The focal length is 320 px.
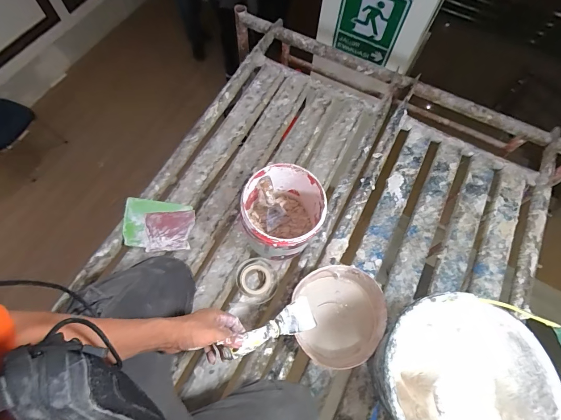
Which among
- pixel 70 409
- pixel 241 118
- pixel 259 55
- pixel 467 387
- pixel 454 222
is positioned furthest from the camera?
pixel 259 55

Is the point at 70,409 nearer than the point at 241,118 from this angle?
Yes

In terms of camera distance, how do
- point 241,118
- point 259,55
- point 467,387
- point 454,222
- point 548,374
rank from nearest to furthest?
1. point 548,374
2. point 467,387
3. point 454,222
4. point 241,118
5. point 259,55

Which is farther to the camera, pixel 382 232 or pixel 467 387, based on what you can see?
pixel 382 232

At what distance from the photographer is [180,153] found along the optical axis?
0.913m

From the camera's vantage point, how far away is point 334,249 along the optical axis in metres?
0.799

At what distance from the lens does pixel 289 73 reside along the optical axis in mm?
1048

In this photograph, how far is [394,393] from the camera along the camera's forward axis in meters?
0.495

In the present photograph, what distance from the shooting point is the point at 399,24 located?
141.1 centimetres

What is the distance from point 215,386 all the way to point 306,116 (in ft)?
2.473

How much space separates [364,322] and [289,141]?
21.00 inches

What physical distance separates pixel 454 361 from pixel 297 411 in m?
0.320

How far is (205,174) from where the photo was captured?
88.3 cm

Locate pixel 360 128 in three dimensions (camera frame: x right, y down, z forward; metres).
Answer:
(0.240, -0.245, 0.973)

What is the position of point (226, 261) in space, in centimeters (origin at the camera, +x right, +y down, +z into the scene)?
(-13.5, 12.8, 80.6)

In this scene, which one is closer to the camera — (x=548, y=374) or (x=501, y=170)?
(x=548, y=374)

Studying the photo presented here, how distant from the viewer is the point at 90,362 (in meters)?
0.283

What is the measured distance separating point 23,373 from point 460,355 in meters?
0.681

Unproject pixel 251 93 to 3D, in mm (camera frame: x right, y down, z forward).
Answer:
(-91, -362, 1004)

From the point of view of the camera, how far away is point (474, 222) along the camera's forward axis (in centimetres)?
85.4

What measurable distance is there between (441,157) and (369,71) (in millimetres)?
358

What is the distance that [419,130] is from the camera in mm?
960

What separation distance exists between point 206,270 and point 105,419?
0.533 m
